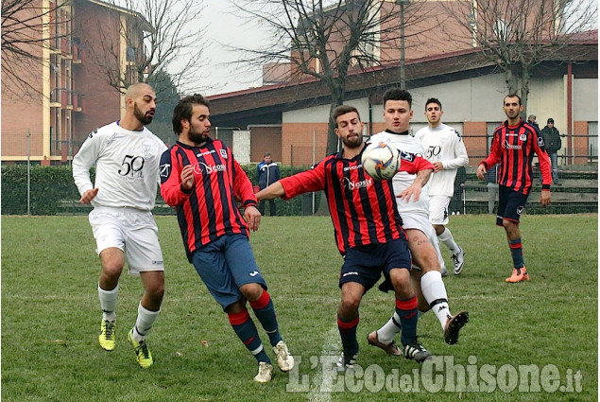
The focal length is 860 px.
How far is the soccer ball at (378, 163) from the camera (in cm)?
605.5
